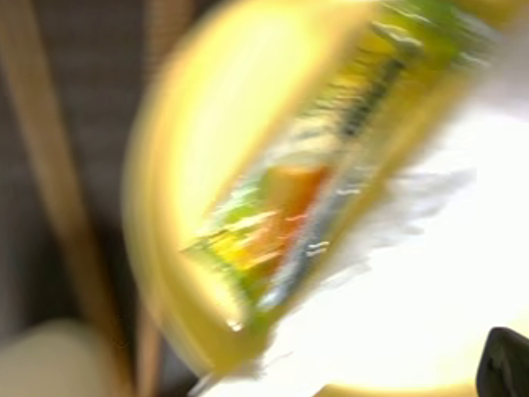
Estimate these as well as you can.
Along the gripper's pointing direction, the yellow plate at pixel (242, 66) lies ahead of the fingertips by 13.8 centimetres.
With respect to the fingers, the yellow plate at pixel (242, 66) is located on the right.
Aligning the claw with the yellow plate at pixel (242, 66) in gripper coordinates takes 1.2 centimetres right and 2.4 centimetres up.
